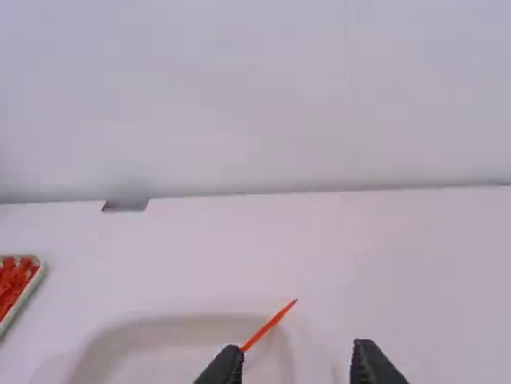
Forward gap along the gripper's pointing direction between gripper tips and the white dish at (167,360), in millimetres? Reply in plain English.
About 196 mm along the axis.
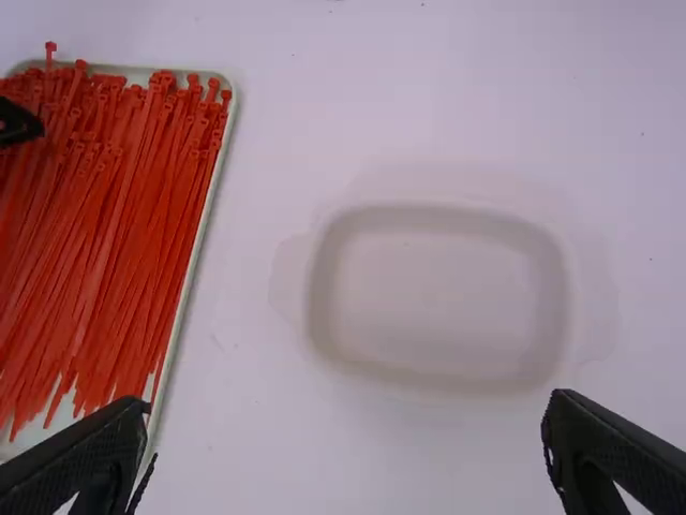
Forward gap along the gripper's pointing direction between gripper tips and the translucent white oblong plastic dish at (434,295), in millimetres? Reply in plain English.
About 218 mm along the axis.
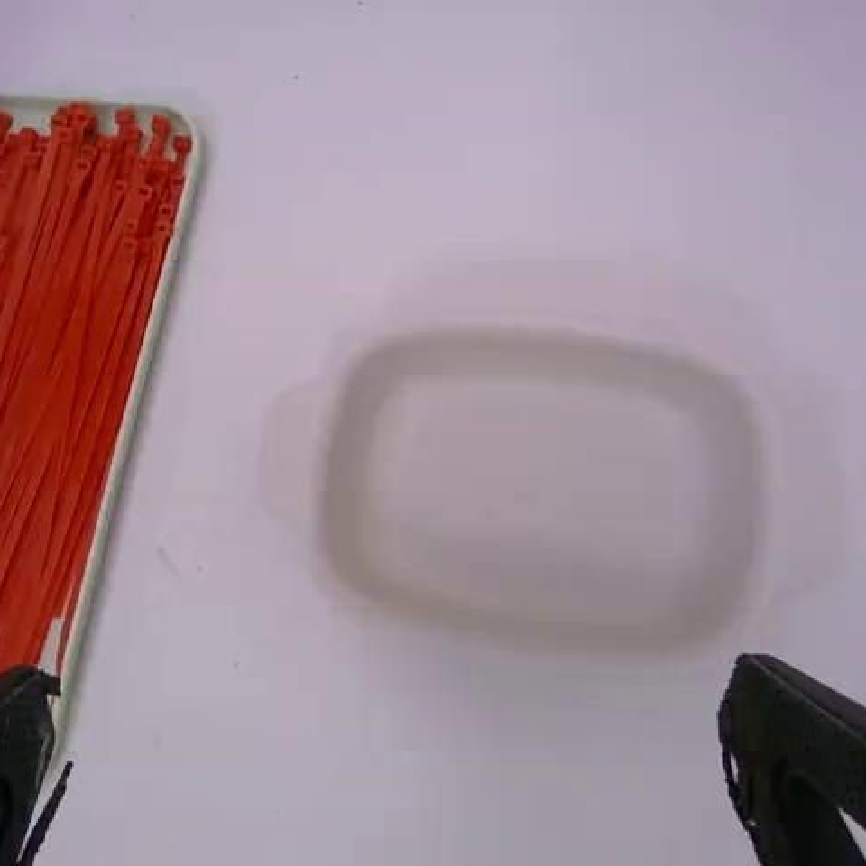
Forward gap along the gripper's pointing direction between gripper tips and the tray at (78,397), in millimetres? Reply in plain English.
About 269 mm along the axis.
